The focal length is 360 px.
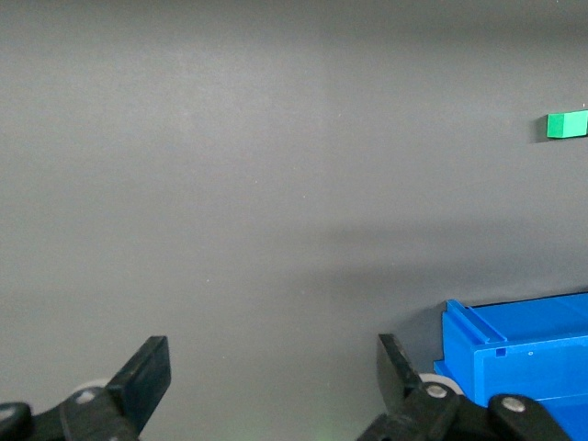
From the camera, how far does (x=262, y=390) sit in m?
0.644

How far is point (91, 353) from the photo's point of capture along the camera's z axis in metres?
0.620

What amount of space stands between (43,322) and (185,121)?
42.5 centimetres

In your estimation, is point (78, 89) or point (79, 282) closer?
point (78, 89)

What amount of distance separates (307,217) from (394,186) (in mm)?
147

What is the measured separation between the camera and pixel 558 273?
60.4cm

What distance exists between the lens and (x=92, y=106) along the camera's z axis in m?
0.530

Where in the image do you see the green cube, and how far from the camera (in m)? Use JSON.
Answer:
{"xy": [567, 125], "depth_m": 0.517}

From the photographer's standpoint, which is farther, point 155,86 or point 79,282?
point 79,282

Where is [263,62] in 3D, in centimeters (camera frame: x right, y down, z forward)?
(-4.9, -23.9, 52.1)

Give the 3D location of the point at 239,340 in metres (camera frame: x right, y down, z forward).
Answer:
(-0.100, 0.202, 0.621)

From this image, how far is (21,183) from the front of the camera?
0.553 m

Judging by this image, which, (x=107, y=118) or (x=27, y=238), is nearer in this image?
(x=107, y=118)

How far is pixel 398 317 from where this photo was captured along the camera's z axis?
61.7cm

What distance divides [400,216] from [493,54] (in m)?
0.276

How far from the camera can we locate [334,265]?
0.593 metres

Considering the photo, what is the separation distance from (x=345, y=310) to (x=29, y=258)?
53.2 cm

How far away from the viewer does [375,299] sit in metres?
0.608
